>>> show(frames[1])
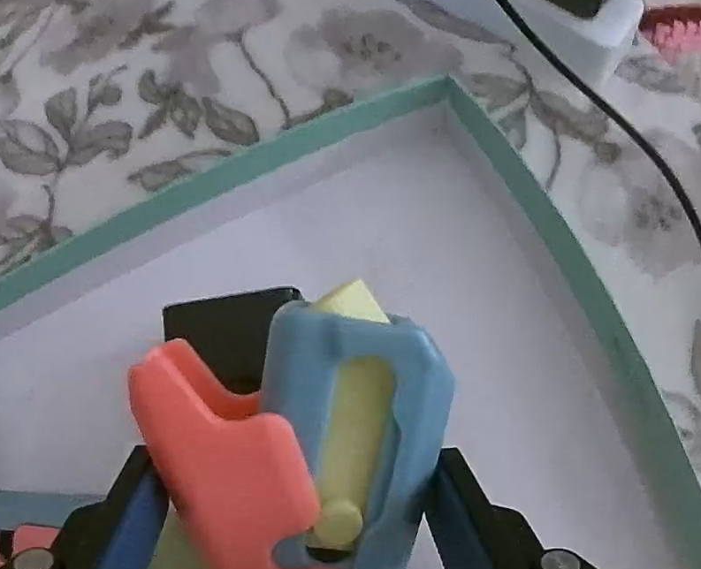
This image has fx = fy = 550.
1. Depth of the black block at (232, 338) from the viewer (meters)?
0.149 meters
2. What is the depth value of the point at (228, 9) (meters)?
0.246 meters
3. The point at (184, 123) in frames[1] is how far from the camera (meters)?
0.221 meters
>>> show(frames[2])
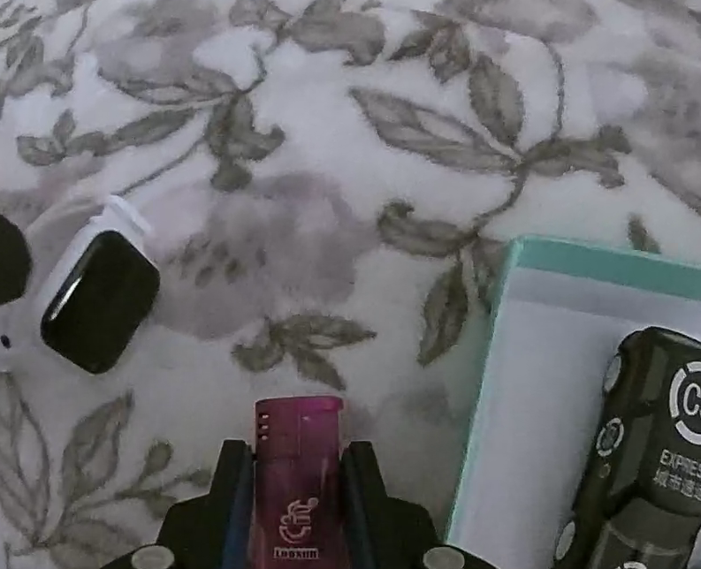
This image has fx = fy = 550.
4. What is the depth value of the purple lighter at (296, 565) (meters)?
0.106 meters
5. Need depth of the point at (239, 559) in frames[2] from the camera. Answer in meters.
0.082 meters
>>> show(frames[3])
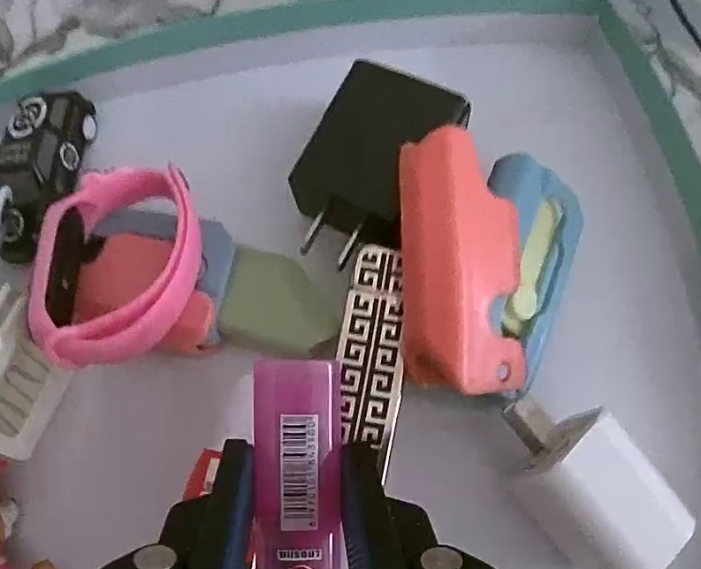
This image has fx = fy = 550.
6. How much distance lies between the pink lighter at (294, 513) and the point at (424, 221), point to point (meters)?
0.077 meters
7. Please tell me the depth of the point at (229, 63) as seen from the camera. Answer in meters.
0.204 meters
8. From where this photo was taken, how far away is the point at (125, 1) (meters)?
0.235 meters
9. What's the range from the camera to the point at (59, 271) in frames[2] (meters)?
0.126 meters
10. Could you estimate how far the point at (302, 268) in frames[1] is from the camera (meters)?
0.187 meters
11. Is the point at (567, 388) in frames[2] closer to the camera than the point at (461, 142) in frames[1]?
yes
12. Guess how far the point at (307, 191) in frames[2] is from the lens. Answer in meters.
0.168 meters
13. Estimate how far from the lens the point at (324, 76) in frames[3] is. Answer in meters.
0.206 meters
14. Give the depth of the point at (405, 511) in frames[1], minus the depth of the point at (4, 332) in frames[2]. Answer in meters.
-0.051 meters
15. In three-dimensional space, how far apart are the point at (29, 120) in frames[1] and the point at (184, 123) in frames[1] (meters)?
0.093 meters
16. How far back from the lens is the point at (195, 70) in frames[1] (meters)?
0.231 meters
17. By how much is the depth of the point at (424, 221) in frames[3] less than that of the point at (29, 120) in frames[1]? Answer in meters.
0.098 meters
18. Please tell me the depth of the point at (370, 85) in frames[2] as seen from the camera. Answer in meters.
0.184 meters
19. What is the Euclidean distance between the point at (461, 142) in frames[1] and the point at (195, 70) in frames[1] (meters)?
0.126 meters
